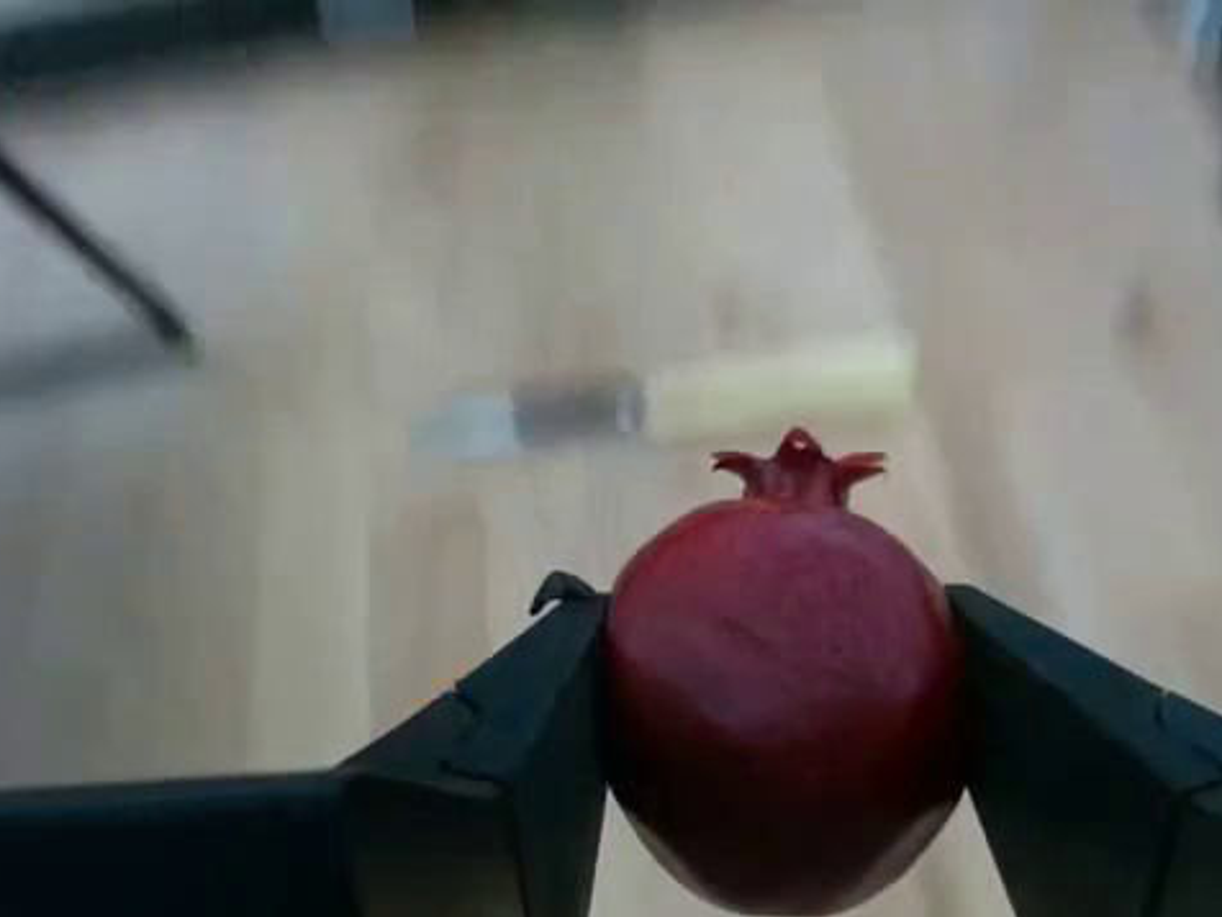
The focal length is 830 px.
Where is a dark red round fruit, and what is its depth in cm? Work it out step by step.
Pixel: (786, 723)
Edge pixels: (606, 669), (960, 676)
Size in the image = sqrt((960 - 606)^2 + (676 - 669)^2) = 354 px
Actual size ≈ 3.7 cm
Distance = focal length * actual size / size in the image = 830 * 3.7 / 354 = 8.7 cm
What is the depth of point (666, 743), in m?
0.083
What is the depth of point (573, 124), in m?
0.417
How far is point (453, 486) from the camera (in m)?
0.342
